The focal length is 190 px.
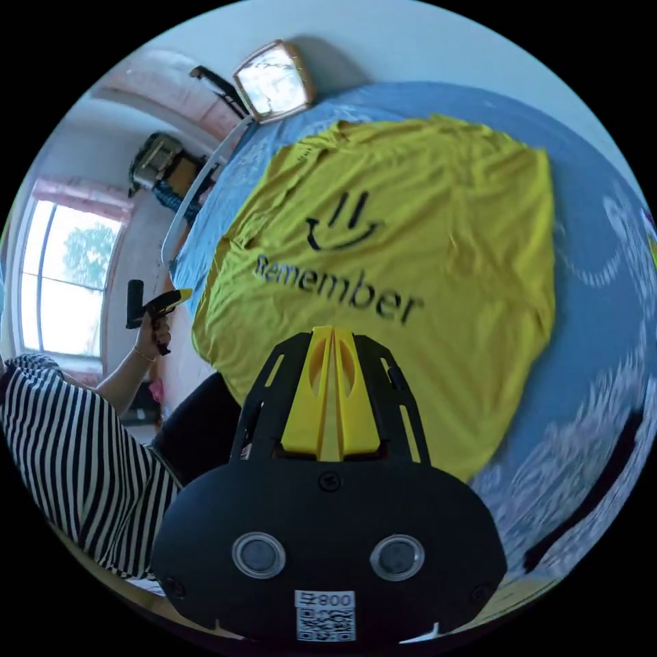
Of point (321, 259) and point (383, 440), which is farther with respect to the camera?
point (321, 259)

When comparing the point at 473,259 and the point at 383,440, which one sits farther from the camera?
the point at 473,259

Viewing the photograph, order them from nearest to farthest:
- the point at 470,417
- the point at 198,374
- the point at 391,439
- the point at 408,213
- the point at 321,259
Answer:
the point at 391,439
the point at 470,417
the point at 408,213
the point at 321,259
the point at 198,374

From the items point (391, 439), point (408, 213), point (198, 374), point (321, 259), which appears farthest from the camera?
point (198, 374)

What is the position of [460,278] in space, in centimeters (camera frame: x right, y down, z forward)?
(16.6, -7.0, 20.7)

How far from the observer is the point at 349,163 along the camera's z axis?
31.7 centimetres

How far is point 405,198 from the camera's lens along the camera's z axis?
253mm

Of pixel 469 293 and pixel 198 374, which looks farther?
pixel 198 374

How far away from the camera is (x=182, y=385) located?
6.860ft

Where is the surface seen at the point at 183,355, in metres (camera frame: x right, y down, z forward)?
(-1.966, 0.302, 2.099)

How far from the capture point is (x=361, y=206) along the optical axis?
0.291 m

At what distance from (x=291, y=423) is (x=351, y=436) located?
0.022 metres

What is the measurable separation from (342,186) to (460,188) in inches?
8.74

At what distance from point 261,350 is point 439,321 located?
31.8 cm

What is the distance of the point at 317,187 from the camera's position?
0.348m

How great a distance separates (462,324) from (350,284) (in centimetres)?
16.8

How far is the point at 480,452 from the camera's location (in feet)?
0.558

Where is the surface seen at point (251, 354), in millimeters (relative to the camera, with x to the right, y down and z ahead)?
(-167, 46, 378)

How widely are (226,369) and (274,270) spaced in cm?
25.5

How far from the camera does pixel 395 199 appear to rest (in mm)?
262

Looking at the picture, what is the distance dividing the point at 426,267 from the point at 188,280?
2.735 ft

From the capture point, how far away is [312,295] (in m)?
0.319

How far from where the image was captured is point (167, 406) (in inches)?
95.97
